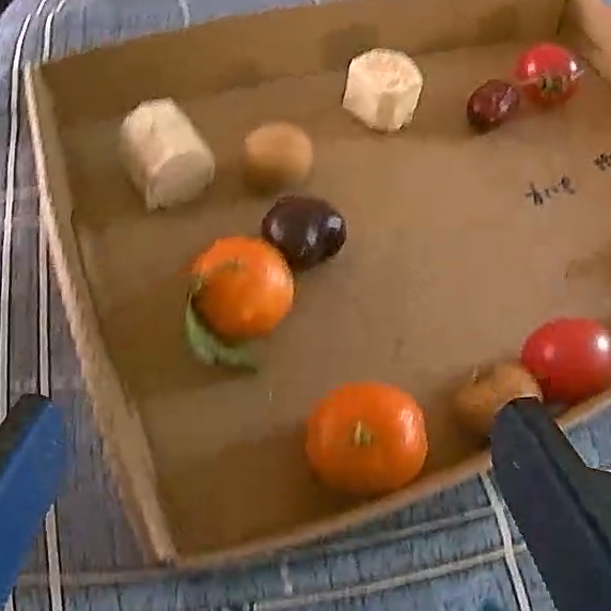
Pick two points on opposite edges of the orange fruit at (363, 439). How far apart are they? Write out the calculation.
Real size ≈ 3.5 cm
Opposite edges: (306, 439), (426, 439)
Apparent size = 426 - 306 = 120 px
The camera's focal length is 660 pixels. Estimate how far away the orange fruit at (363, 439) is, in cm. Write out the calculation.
Depth = focal length * real size / apparent size = 660 * 3.5 / 120 = 19.2 cm
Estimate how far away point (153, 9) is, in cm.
31.8
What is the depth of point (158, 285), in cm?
23.7
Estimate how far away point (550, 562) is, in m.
0.084
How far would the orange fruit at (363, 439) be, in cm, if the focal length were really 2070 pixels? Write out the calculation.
Depth = focal length * real size / apparent size = 2070 * 3.5 / 120 = 60.4 cm
